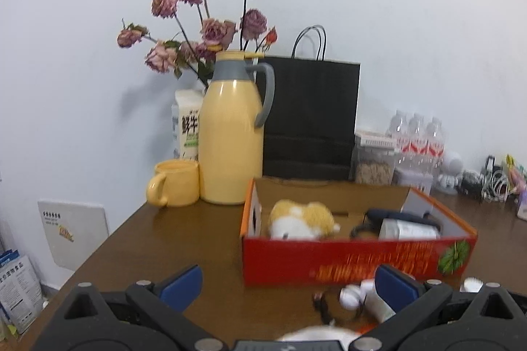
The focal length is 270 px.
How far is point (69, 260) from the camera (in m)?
0.898
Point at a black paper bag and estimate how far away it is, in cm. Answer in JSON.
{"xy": [309, 126], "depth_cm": 64.8}
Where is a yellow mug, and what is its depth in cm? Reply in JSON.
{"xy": [174, 185], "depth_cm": 50.4}
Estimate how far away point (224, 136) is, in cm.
50.3
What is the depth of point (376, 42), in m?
0.667
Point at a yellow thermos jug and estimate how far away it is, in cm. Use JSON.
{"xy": [233, 114], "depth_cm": 49.3}
